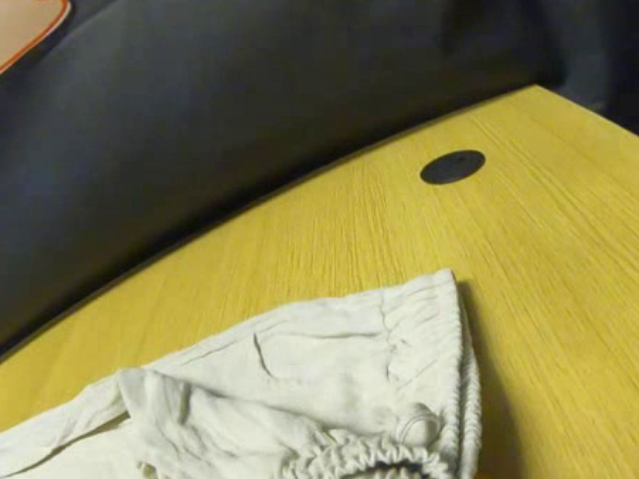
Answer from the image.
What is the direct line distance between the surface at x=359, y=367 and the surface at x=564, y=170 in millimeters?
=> 203mm
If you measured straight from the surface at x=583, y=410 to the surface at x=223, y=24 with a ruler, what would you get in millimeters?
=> 431mm
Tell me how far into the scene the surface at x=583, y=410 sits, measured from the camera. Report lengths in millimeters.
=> 135mm
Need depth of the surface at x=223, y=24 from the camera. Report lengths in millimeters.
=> 376mm
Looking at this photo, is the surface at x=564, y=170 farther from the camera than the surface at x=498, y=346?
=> yep
